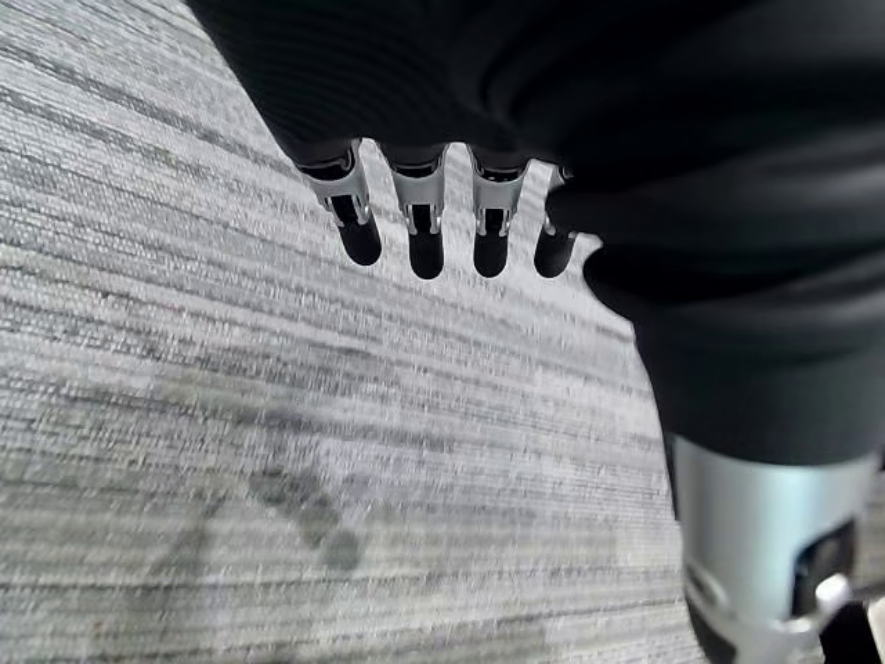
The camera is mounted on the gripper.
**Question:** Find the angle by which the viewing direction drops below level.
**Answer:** 44°

